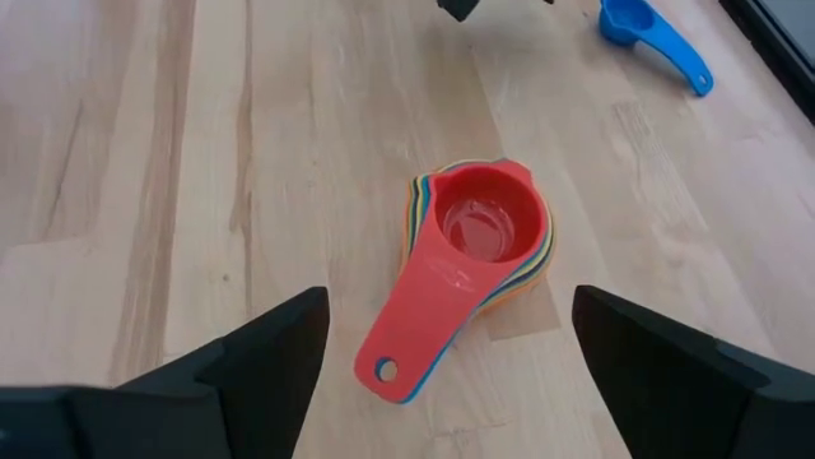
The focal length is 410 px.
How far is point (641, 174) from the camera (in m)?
0.322
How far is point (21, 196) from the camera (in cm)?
26.0
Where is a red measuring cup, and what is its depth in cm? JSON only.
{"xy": [485, 228], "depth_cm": 23.1}
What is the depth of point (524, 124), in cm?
33.2
